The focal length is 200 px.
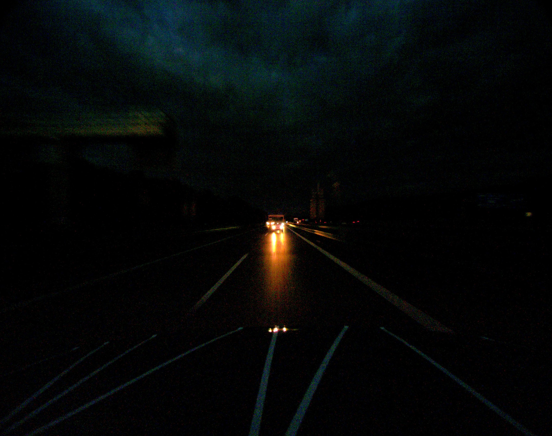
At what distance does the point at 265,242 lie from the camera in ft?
52.5

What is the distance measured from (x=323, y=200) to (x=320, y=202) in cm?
50

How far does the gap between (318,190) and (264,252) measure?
617 inches

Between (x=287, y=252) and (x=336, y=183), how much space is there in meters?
6.09

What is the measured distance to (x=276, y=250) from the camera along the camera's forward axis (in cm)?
1147

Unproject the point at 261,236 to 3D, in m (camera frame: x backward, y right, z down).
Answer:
(-22.85, -1.58, 2.03)

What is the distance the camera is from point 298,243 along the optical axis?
1490 centimetres

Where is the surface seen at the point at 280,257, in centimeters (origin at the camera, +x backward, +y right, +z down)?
(-936, 23, 180)

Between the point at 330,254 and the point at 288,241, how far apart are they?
7.16 m

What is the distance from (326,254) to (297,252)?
1520mm

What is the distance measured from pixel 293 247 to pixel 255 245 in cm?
306

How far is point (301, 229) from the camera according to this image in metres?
27.3

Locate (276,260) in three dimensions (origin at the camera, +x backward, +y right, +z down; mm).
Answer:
(-8603, 12, 1814)

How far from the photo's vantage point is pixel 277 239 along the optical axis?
17917 millimetres

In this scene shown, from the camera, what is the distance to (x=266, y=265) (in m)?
7.72

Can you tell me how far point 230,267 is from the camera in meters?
7.51

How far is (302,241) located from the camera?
15.8 metres

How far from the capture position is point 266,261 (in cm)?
843
